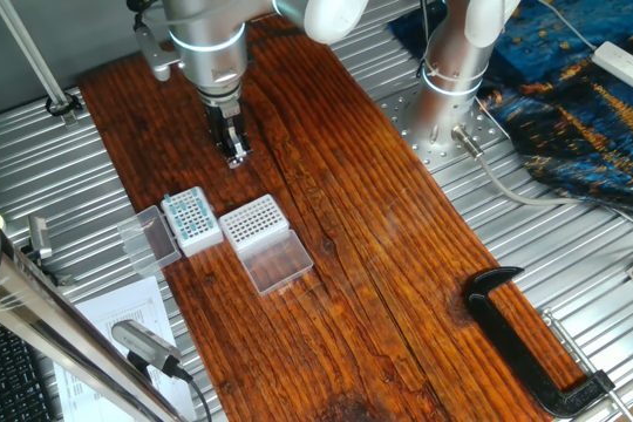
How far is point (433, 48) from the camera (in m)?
1.059
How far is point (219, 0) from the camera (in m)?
0.655
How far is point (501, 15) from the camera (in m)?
0.947
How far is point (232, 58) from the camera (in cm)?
74.3
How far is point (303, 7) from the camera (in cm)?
65.3
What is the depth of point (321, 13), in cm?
64.6
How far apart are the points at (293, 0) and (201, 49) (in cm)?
14.6
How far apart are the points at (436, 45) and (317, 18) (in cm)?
46.2
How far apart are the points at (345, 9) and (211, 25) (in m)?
0.169
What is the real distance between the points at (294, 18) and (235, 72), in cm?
13.6
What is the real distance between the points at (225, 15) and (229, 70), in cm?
9.1
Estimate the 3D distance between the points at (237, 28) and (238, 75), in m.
0.078
